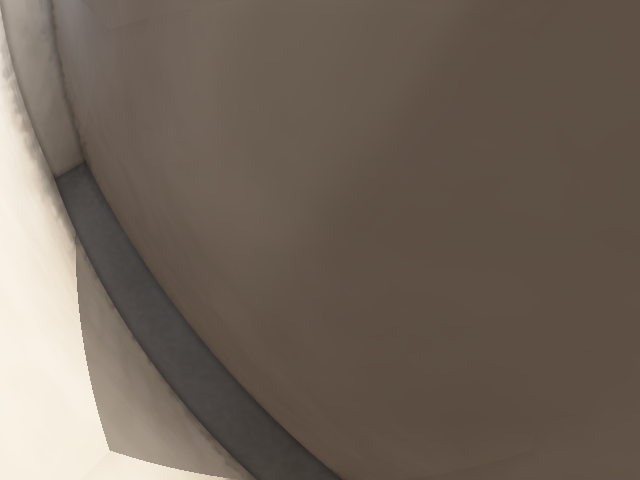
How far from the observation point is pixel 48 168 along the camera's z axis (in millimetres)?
1554

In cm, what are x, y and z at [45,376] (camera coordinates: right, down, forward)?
(-26.1, 13.0, 19.4)

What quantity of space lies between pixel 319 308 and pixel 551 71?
13.52 inches

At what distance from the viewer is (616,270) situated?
12.1 cm

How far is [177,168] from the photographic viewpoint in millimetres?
481

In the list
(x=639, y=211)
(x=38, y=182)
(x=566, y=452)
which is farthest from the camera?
(x=38, y=182)

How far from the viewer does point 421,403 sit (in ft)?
1.116

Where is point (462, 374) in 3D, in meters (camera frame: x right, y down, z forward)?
(0.138, 0.130, 0.261)

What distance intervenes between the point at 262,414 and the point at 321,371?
114.3cm

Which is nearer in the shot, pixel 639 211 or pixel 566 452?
pixel 639 211

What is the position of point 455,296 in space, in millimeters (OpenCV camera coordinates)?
(105, 44, 222)

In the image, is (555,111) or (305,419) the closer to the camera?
(555,111)

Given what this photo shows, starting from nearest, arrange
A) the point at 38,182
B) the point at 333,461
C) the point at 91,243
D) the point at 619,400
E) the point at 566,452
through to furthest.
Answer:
the point at 619,400 < the point at 566,452 < the point at 38,182 < the point at 333,461 < the point at 91,243

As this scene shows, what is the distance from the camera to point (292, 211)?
1.025 ft

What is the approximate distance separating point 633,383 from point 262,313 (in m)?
0.539

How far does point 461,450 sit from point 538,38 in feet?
1.539

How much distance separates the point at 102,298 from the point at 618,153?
4.965ft

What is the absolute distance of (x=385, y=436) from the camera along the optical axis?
0.490 m

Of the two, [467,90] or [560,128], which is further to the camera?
[467,90]

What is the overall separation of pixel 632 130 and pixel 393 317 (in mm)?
251

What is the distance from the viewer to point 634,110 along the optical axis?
81 mm

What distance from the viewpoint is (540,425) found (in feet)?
0.703

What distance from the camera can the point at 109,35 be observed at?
0.436 m
